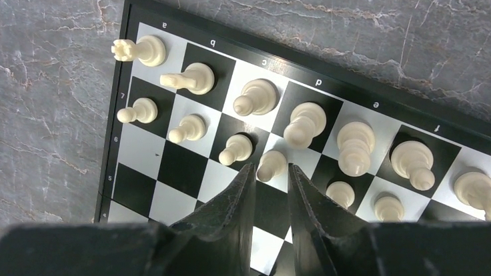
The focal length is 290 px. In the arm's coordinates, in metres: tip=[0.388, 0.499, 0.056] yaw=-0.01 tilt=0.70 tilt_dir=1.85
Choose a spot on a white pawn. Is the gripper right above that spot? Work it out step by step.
White pawn: pixel (271, 163)
Spot straight below the gripper: (275, 164)
Offset right in the picture ≈ -0.002 m
Offset up in the picture ≈ 0.000 m
Picture right, in the arm's axes = (cos(yaw), sin(yaw)) = (cos(-0.01), sin(-0.01)) = (1.000, -0.010)
Picture up, in the arm's axes = (-sin(yaw), cos(yaw)) = (0.010, 1.000)
Move = offset right · picture right + offset up · picture up = -0.002 · (1.000, -0.010) + 0.000 · (0.010, 1.000) = (-0.002, 0.000) m
New position = tip + move = (0.388, 0.499) + (-0.002, 0.000) = (0.386, 0.499) m
Distance to move = √((-0.002)² + 0.000²) = 0.002 m
Lined up (within 0.02 m)? 0.002 < 0.02, so yes
